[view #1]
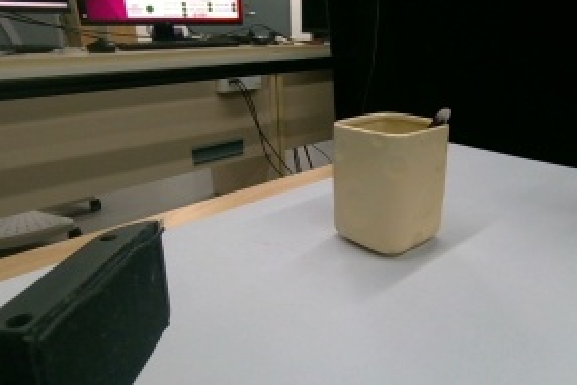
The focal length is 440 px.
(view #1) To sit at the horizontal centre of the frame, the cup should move left.
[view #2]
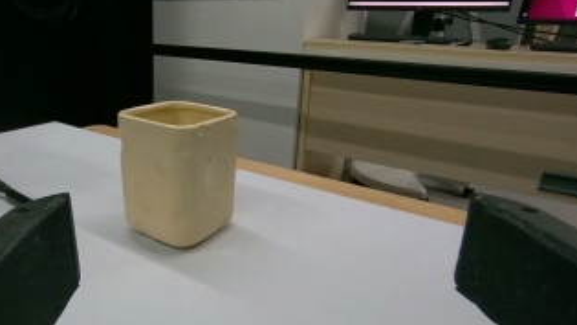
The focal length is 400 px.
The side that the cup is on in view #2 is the left.
